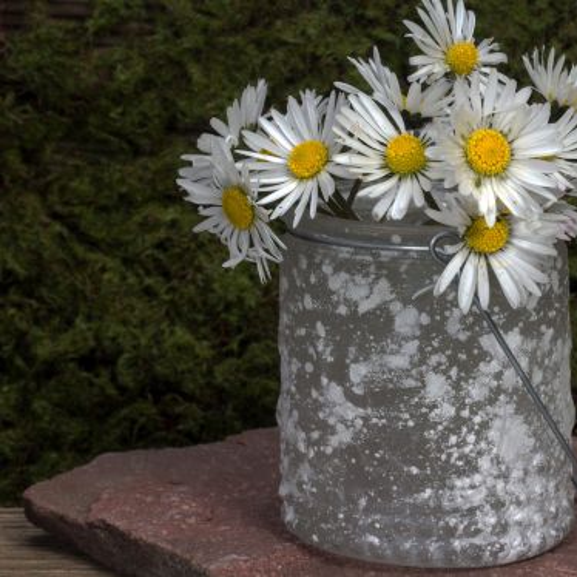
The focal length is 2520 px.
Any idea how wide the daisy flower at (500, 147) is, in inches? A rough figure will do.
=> 1 inch
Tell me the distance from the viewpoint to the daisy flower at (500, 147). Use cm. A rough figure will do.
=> 43 centimeters
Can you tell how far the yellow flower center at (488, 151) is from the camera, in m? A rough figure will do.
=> 0.43 meters
